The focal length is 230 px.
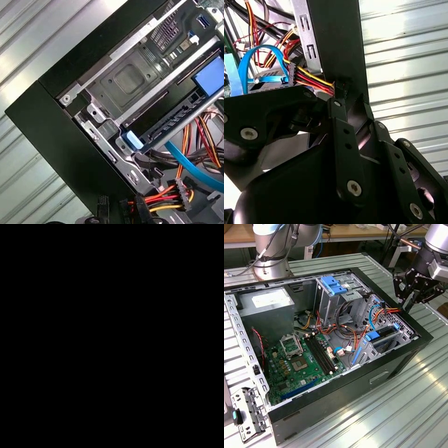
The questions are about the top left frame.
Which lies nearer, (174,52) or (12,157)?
(174,52)

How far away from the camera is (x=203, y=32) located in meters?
0.20

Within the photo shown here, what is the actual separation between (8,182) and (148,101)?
27.0 centimetres

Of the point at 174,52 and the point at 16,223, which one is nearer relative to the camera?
the point at 174,52

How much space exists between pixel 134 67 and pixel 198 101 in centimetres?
15.9

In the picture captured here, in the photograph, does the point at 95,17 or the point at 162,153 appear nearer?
the point at 162,153

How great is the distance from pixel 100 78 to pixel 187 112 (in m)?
0.16

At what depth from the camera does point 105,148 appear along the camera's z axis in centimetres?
17.1

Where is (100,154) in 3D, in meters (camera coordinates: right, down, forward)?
(-0.009, 0.032, 0.167)

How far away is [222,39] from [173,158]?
138 mm

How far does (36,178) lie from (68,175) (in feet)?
0.66

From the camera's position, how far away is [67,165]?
167mm

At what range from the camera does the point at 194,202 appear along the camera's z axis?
0.33 m

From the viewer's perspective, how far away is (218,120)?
1.082 ft

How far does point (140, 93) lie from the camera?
333 mm

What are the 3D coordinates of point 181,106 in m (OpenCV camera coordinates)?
(0.056, -0.004, 0.185)

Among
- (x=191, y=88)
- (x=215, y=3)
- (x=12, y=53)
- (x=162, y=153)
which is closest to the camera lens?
(x=191, y=88)

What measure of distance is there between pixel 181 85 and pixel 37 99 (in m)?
0.11

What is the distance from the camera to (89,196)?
0.548ft

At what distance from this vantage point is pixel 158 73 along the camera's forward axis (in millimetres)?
332

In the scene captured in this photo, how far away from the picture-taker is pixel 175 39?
252 mm

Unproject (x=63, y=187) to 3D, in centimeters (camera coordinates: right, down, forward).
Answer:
(-7.5, 11.7, 34.1)

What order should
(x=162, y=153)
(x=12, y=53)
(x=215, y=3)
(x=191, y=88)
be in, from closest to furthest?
(x=191, y=88)
(x=162, y=153)
(x=215, y=3)
(x=12, y=53)
